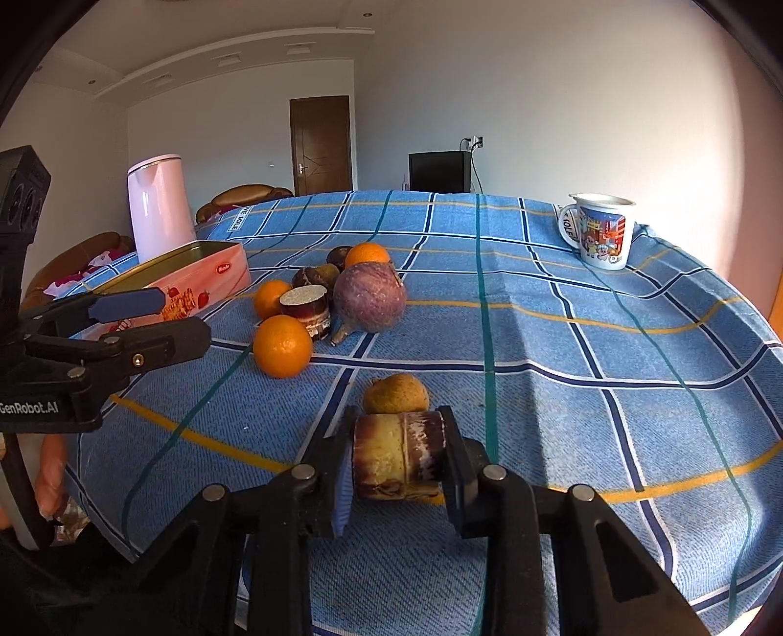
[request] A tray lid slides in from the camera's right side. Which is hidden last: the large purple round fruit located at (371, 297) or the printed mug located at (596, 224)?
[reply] the large purple round fruit
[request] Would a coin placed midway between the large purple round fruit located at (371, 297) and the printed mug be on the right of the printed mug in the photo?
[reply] no
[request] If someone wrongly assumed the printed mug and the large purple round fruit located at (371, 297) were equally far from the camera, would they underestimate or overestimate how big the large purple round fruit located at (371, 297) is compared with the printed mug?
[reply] overestimate
